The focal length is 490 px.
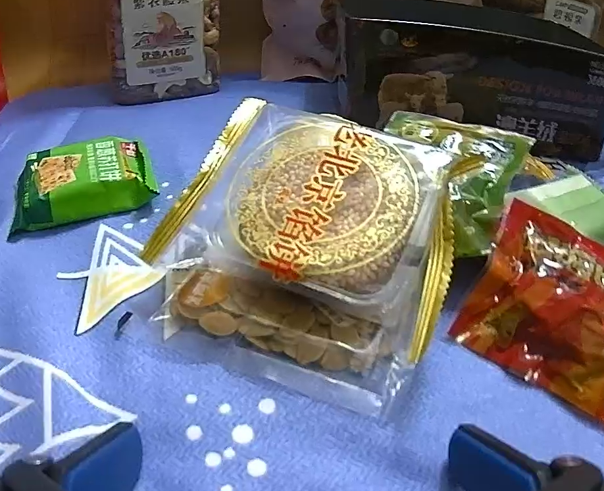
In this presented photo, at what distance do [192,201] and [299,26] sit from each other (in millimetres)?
284

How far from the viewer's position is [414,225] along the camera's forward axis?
6.56 inches

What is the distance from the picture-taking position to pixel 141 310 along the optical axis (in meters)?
0.18

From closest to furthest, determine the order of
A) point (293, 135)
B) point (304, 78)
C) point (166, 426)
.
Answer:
point (166, 426) → point (293, 135) → point (304, 78)

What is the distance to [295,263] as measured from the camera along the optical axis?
15.8 cm

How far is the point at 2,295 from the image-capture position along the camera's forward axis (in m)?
0.18

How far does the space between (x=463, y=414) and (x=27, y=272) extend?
187 mm

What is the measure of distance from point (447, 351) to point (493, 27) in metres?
0.32

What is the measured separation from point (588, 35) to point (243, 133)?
38.7 cm

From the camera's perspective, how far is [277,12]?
40.1 cm

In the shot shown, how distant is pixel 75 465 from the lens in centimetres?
8.9

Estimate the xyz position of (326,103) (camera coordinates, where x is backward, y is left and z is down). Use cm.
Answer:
(-37.0, -1.9, -11.1)

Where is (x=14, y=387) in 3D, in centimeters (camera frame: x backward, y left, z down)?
(-14.6, 10.2, 4.7)

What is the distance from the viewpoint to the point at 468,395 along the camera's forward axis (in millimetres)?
158

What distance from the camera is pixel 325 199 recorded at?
0.17 m

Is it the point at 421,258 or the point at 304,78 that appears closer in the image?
the point at 421,258

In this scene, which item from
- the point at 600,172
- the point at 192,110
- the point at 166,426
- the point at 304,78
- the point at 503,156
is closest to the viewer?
the point at 166,426

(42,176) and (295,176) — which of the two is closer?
(295,176)

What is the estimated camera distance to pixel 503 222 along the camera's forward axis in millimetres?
190

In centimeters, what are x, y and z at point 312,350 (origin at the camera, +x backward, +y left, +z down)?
(-16.1, -0.3, 3.5)

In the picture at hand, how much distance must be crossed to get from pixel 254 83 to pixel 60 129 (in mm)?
170

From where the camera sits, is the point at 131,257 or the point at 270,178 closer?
the point at 270,178

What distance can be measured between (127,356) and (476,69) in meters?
0.26
